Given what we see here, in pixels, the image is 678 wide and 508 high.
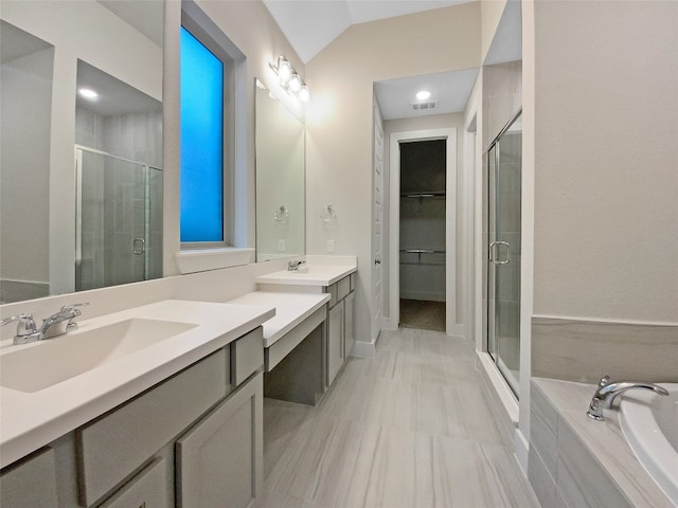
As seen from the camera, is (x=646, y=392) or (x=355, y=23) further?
(x=355, y=23)

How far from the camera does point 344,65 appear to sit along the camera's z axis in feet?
8.28

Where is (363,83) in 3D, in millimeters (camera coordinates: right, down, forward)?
(216, -1487, 2479)

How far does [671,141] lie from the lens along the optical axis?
44.9 inches

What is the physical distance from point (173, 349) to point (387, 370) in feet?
6.37

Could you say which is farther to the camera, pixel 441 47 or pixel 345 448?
pixel 441 47

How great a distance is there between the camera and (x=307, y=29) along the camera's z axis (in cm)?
227

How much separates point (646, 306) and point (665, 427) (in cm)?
45

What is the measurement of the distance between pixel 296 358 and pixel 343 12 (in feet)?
8.94

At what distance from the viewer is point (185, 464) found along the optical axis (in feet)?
2.29

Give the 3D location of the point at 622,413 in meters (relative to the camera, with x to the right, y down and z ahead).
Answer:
(0.95, 0.54, 0.96)

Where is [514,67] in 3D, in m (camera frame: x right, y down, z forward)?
(1.24, -1.33, 2.02)

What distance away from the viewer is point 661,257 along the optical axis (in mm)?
1153

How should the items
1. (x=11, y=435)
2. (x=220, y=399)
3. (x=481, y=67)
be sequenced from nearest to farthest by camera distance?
(x=11, y=435)
(x=220, y=399)
(x=481, y=67)

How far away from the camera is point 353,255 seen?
8.30ft

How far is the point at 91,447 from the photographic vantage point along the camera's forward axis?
494 millimetres

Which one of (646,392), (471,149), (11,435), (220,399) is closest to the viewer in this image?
(11,435)

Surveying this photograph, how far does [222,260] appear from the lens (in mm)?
1551

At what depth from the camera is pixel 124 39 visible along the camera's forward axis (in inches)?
41.8

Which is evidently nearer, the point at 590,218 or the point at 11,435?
the point at 11,435

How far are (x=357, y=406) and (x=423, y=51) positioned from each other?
2.77 meters

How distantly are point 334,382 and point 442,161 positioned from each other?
3.91 m

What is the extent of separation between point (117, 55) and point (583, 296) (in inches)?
81.6
